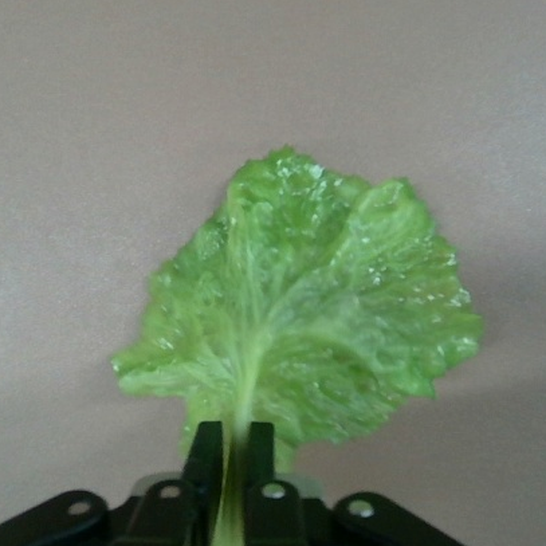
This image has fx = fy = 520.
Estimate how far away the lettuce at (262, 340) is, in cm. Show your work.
True size ≈ 9.2 cm
Opposite edges: (176, 254), (356, 435)
Size in the image = √((356 − 176)² + (435 − 254)²) = 255 px
Depth = focal length × true size / size in the image = 520 × 9.2 / 255 = 18.8 cm
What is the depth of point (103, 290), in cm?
21.3
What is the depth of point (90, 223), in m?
0.214
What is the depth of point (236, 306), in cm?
17.7
